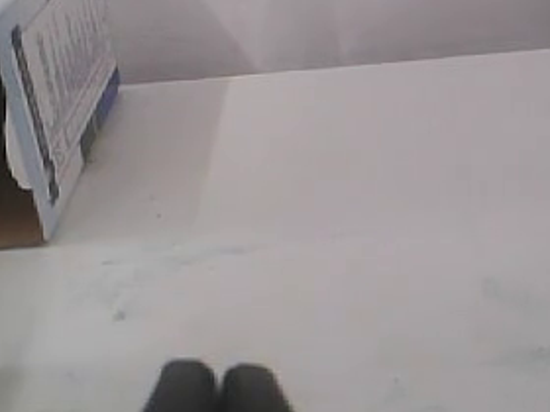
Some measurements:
Input: What's the depth to point 425,65?
Output: Roughly 616 mm.
Input: How far off is point 199,10 from whoever took this picture?
Output: Roughly 677 mm.
Input: Depth to point 535,195, please.
Output: Roughly 475 mm.
Input: what depth is point 486,407 at
Output: Roughly 368 mm.
Input: At what distance from the camera does point 272,222 appear?
Output: Roughly 489 mm.
Input: How far from the camera would you say point 128,250 is?
Output: Roughly 485 mm.
Input: Give me the direct distance from point 199,10 to point 486,407.
Output: Roughly 397 mm.
